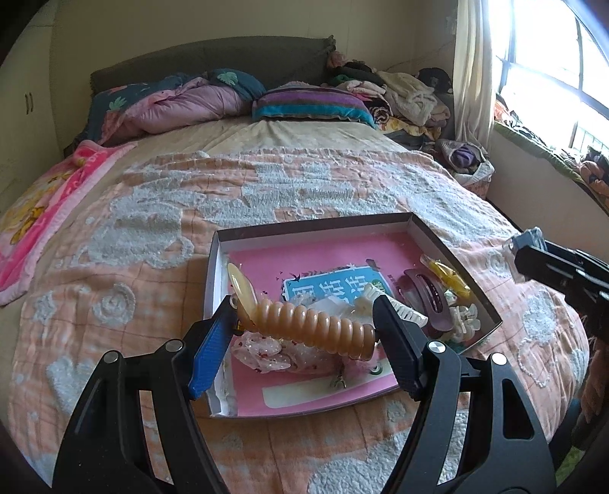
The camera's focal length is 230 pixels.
Prompt: The shallow pink-lined box near (316, 224) vs the dotted pink scrunchie near (267, 352): is the first one nearer the camera? (yes/no)
Response: no

Prompt: Which sits in front relative to the camera, the folded duvet near (183, 106) or the blue card near (331, 285)? Reply in plain English.
Response: Looking at the folded duvet near (183, 106) and the blue card near (331, 285), the camera sits closer to the blue card.

Prompt: Using depth, how far is the yellow clip near (447, 276) from the dotted pink scrunchie near (267, 352)? Reply in plain English.
Response: The dotted pink scrunchie near (267, 352) lies at a distance from the yellow clip near (447, 276) of about 22.1 cm.

Prompt: Say how far the shallow pink-lined box near (316, 224) is from the folded duvet near (183, 106). Reply in plain English.
Response: The estimated distance from the folded duvet near (183, 106) to the shallow pink-lined box near (316, 224) is 104.4 cm.

Prompt: What is the distance between the camera and the yellow clip near (447, 276)? Reply in plain English.
Response: From the viewpoint of this photo, the yellow clip near (447, 276) is 24.4 cm away.

Prompt: Which lies at the greater depth: the spot at (487, 177) or the amber spiral hair clip near (312, 327)? Reply in plain English.
Response: Checking the spot at (487, 177) against the amber spiral hair clip near (312, 327), the farther from the camera turns out to be the spot at (487, 177).

Prompt: How far does the camera sit from the spot at (389, 134)? Reply in plain English.
Response: The estimated depth of the spot at (389, 134) from the camera is 142.5 cm.

